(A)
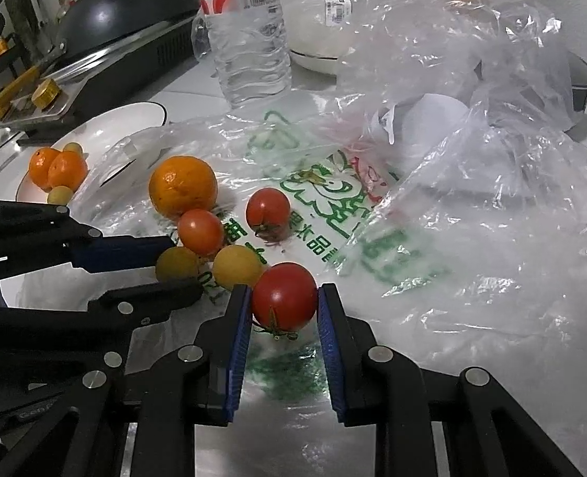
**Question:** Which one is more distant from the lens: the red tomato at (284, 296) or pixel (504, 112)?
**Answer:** My answer is pixel (504, 112).

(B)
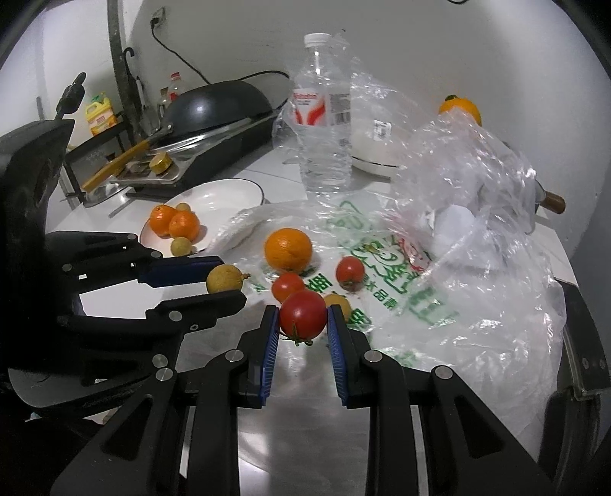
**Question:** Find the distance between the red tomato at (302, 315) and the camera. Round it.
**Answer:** Close to 11 cm.

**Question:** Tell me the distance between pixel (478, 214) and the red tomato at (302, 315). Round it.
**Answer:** 18 cm or so.

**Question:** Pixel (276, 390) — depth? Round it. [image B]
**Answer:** Its depth is about 15 cm.

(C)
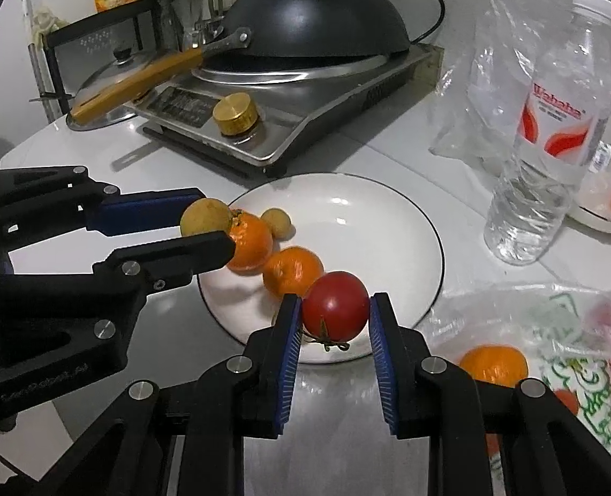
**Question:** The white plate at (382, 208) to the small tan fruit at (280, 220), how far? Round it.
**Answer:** Around 9 cm.

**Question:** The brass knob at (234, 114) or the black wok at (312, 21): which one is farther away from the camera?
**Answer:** the black wok

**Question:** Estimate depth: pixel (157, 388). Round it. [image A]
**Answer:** Around 7 cm.

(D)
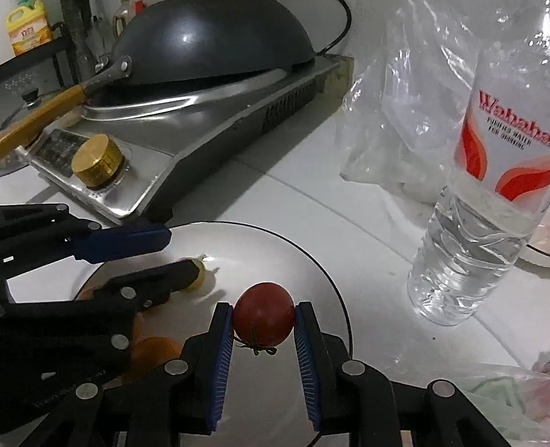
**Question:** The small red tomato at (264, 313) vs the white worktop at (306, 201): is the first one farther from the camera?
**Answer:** No

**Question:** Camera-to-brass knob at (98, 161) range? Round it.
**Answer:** I'd estimate 18 cm.

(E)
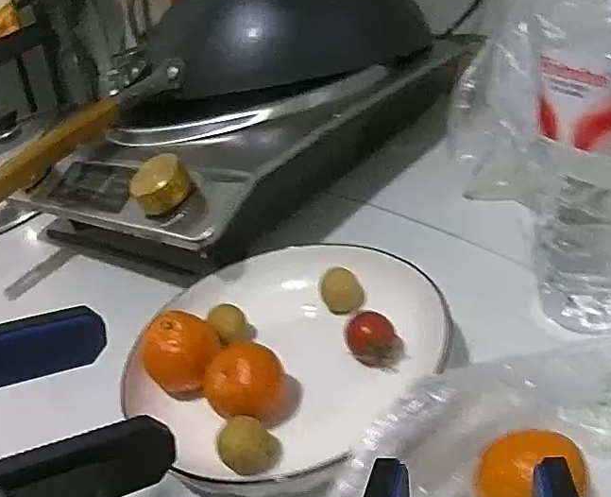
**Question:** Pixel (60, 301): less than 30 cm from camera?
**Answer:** No

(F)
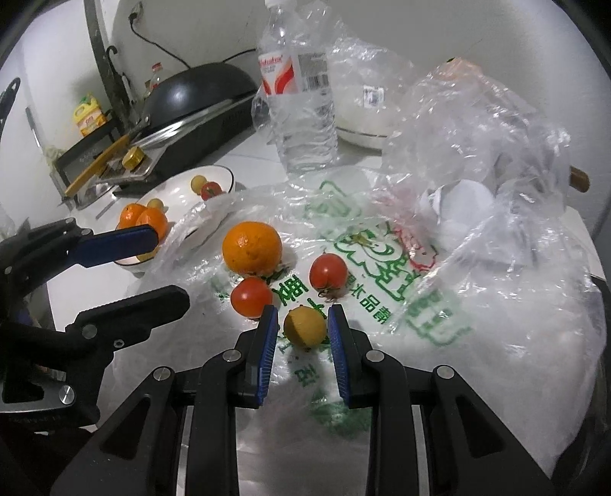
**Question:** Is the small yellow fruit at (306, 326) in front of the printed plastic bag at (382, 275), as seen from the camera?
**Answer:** Yes

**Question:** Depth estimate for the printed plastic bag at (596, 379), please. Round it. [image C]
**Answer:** Looks like 16 cm.

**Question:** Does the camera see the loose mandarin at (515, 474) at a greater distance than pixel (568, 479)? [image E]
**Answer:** Yes

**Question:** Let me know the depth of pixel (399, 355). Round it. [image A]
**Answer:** I'd estimate 8 cm.

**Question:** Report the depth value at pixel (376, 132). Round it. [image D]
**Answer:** Pixel (376, 132) sits about 26 cm away.

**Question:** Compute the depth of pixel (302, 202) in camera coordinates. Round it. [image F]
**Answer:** It's 20 cm away.

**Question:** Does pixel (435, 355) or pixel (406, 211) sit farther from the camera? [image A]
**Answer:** Farther: pixel (406, 211)

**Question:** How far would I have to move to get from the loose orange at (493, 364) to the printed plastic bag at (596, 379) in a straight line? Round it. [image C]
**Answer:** Approximately 12 cm.

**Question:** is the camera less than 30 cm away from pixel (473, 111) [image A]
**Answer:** Yes

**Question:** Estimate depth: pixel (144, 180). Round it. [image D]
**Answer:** 19 cm, roughly.

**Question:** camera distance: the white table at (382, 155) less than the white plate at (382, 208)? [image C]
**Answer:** No

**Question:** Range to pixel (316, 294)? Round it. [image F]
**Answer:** I'd say 17 cm.

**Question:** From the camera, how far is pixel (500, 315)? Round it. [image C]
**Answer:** 18 cm or so.

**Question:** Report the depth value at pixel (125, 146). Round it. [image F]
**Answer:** Roughly 36 cm.

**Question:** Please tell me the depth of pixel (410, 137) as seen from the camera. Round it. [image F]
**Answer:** Pixel (410, 137) sits about 16 cm away.

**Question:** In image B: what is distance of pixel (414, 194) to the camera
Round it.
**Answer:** 22 cm, roughly.

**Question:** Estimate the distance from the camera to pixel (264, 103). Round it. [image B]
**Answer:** 49 cm.

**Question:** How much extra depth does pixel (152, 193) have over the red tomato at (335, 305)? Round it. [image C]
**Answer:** 3 cm more distance.

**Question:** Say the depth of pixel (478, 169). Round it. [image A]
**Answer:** The camera is 15 cm from pixel (478, 169).

